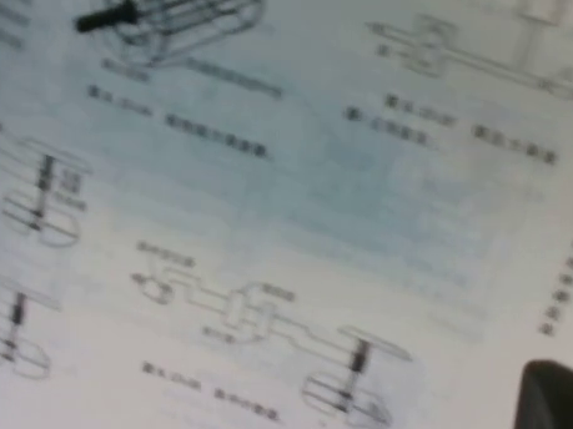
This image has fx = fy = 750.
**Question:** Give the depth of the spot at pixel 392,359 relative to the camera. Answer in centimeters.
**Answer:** The spot at pixel 392,359 has a depth from the camera of 16.3 centimeters.

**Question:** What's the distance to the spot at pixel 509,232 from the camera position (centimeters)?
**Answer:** Looking through the camera, the spot at pixel 509,232 is about 15.2 centimeters away.

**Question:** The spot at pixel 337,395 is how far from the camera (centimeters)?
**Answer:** The depth of the spot at pixel 337,395 is 16.9 centimeters.

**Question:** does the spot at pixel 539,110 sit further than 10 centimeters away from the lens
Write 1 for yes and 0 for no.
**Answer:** 1

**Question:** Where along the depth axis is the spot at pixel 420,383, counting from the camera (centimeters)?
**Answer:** Looking through the camera, the spot at pixel 420,383 is about 16.3 centimeters away.

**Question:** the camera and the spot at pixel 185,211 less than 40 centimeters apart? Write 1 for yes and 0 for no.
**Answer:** 1

